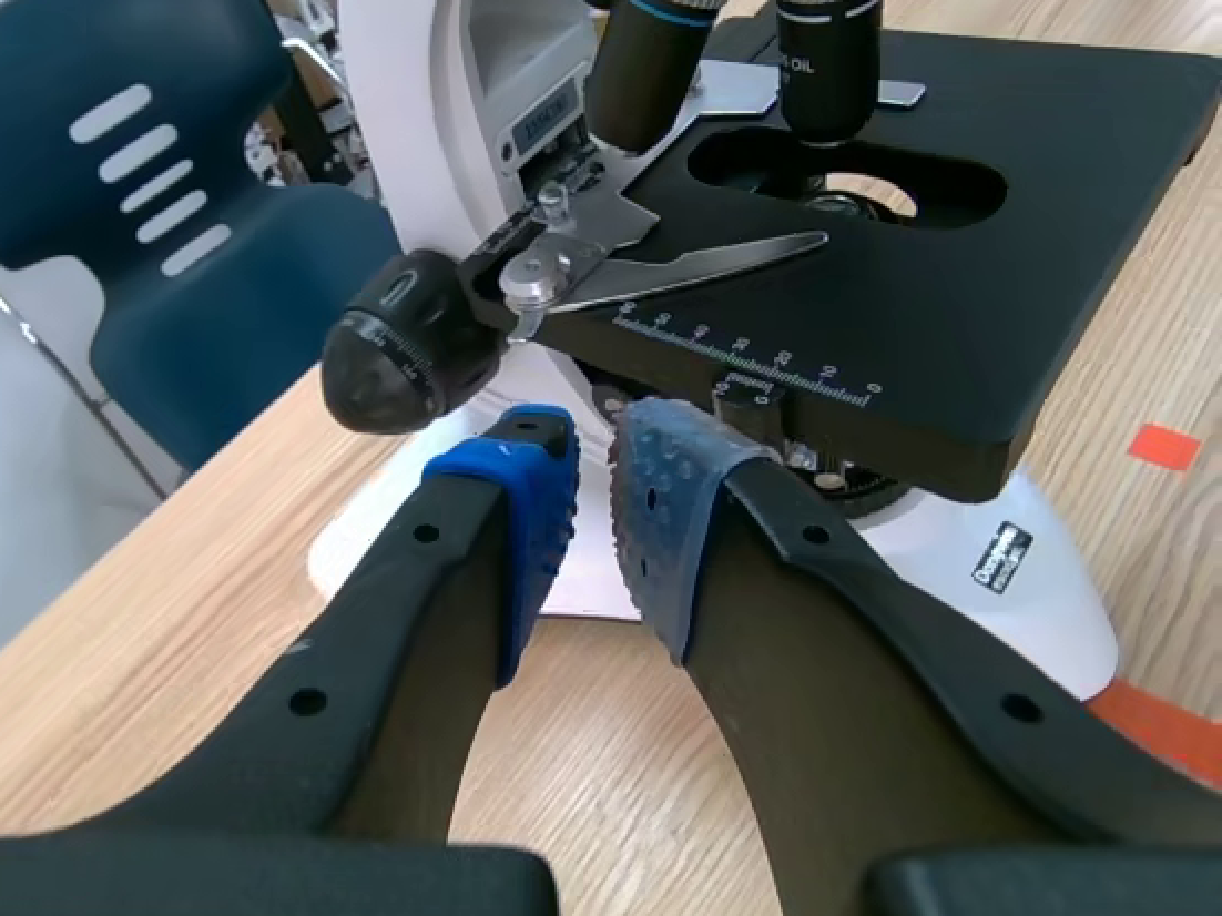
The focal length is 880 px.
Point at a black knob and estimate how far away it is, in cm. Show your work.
Pixel: (406, 355)
Opposite edges: (354, 300), (459, 405)
Apparent size = sqrt((459 - 354)**2 + (405 - 300)**2) = 148 px
Real size ~ 4.9 cm
Depth = focal length * real size / apparent size = 880 * 4.9 / 148 = 29.1 cm
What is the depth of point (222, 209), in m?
1.246
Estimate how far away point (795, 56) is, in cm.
18.7
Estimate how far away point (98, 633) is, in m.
0.423
